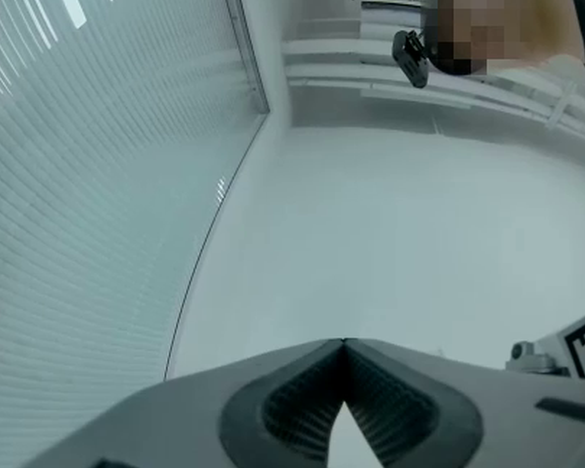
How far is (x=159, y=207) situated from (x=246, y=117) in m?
0.673

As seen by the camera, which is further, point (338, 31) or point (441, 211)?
point (338, 31)

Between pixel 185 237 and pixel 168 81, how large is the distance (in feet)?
1.662

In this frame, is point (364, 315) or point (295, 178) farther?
point (295, 178)

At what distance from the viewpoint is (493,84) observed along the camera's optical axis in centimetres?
93.3

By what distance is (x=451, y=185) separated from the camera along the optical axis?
40.78 inches

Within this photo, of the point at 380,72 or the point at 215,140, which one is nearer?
the point at 215,140

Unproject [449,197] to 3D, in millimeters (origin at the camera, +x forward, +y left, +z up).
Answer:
(1000, -867, 208)

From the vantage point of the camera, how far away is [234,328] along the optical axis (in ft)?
2.984

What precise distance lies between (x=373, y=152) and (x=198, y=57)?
1079 mm

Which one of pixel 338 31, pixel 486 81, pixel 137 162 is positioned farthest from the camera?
pixel 338 31

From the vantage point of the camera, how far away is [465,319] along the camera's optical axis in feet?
2.285

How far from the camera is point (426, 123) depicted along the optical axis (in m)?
1.357

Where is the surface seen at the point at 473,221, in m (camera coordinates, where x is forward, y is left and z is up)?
(0.899, -0.940, 0.063)

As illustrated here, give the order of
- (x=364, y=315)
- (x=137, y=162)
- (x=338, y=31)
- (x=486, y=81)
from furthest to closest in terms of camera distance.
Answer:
(x=338, y=31) > (x=486, y=81) > (x=364, y=315) > (x=137, y=162)

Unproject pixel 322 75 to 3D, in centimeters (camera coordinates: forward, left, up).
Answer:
(128.9, -16.8, 109.0)

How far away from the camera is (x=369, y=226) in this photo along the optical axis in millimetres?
1018

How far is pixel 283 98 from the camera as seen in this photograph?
54.24 inches

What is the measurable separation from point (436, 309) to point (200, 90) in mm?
1271

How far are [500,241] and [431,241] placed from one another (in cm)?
41.0

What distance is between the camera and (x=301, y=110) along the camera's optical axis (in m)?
1.646

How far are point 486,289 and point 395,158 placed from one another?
0.923 m

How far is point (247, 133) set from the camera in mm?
1076
